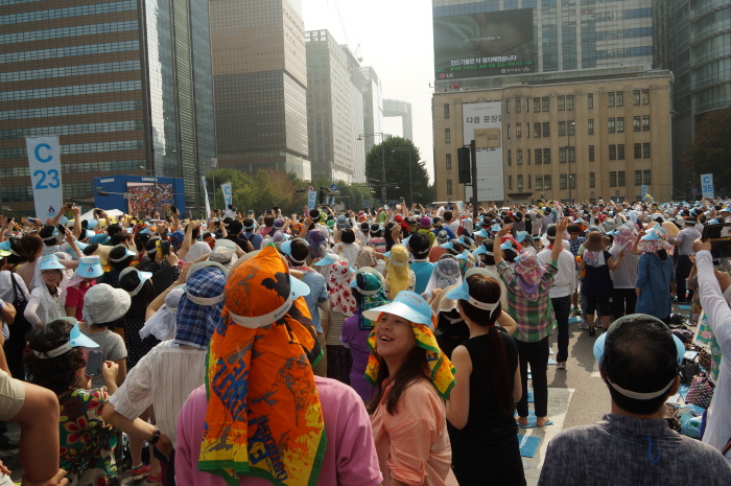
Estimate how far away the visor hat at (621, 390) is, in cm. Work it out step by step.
Endpoints: (609, 327), (668, 388)
Physical span ≈ 23.0 cm
Span in pixels = √((668 - 609)² + (388 - 327)²) = 85 px
Focal length ≈ 550 px
Depth = focal length · physical span / span in pixels = 550 · 23.0 / 85 = 148.8 cm
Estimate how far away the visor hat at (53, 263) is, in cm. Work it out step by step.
Endpoints: (38, 268), (65, 266)
Physical span ≈ 24.6 cm
Span in pixels = √((65 - 38)² + (268 - 266)²) = 27 px
Depth = focal length · physical span / span in pixels = 550 · 24.6 / 27 = 501.1 cm
